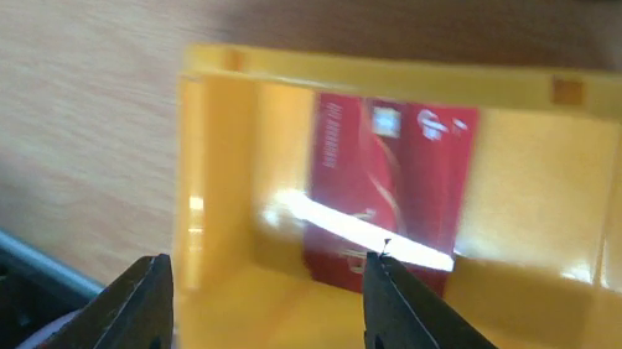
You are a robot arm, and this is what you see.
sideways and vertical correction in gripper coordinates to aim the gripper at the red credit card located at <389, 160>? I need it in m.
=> Right by 0.049 meters, then down by 0.033 meters.
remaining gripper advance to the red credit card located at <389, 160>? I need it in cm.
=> Roughly 9.9 centimeters.
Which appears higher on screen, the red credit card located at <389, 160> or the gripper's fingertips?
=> The red credit card located at <389, 160>.
